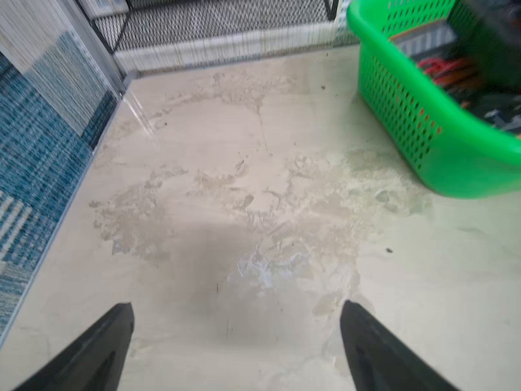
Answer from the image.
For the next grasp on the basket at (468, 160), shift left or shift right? The answer is right.
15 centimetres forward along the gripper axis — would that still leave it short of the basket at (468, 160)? No
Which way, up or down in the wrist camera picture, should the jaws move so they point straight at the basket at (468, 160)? It has to go up to point at the basket at (468, 160).
